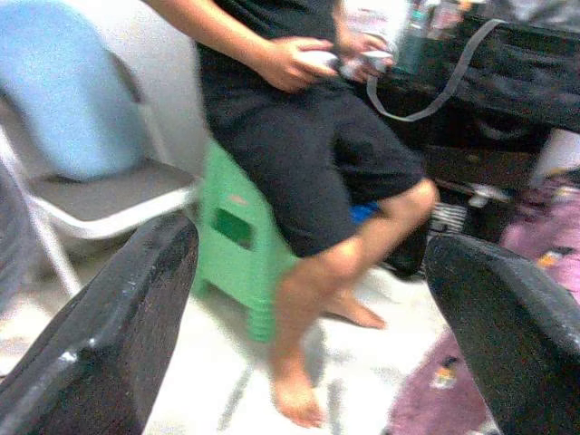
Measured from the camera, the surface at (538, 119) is 35.7 inches away.
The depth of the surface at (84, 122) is 37.3 inches.
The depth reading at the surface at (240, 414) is 34.8 inches.
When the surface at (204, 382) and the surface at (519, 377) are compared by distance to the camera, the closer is the surface at (519, 377).
